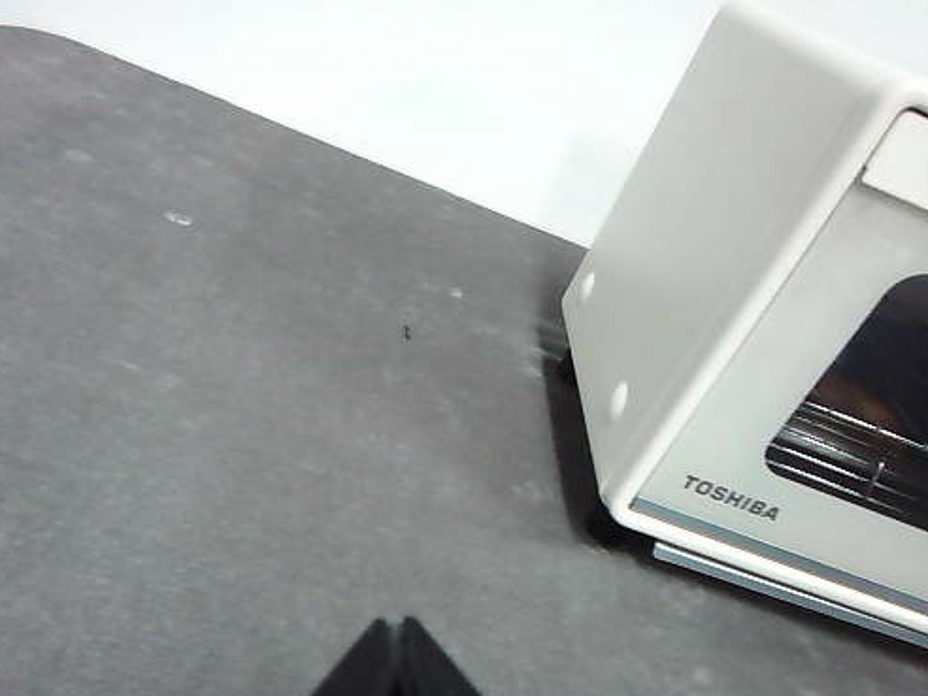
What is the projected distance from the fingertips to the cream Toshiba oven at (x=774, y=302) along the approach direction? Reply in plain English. Close to 18.1 centimeters.
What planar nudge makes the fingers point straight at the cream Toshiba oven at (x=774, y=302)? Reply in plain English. The move is 12.6 centimeters to the right and 1.1 centimeters up.
